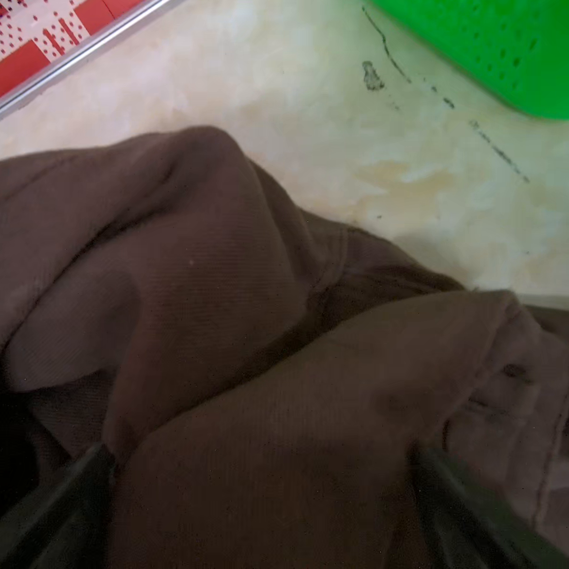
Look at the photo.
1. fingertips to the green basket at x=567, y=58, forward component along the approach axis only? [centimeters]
9.1 cm forward.
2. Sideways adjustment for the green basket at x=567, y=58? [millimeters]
Around 126 mm to the right.
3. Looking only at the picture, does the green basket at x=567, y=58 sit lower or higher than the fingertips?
In the picture, the green basket at x=567, y=58 appears higher than the fingertips.
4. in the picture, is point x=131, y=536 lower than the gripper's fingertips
Yes.
